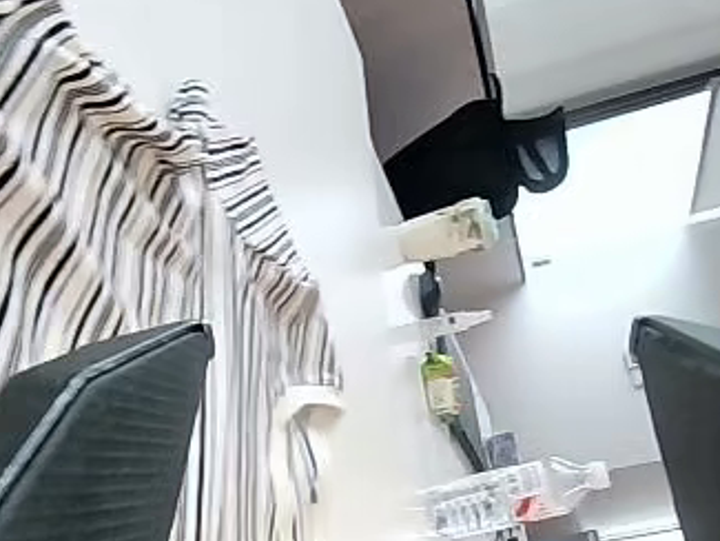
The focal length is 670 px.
Which is farther from the spot the photo was taken from, the surface at (9, 397) or the surface at (280, 517)? Answer: the surface at (280, 517)
Please tell me the depth of the surface at (67, 56) as seen from the camera. I need it in meters. Roughly is fine. Answer: 0.32 metres
Estimate how far the surface at (52, 76) lies from the surface at (220, 236) in the physical scene. I need it in meters. Roughly is fine. Answer: 0.14 metres
In three-dimensional space, how far apart are the surface at (9, 397) and the surface at (67, 56), in meters? Roughly is fine. Answer: 0.28 metres
Find out if the surface at (198, 508) is farther than 0.22 metres from the camera
Return a boolean. Answer: true
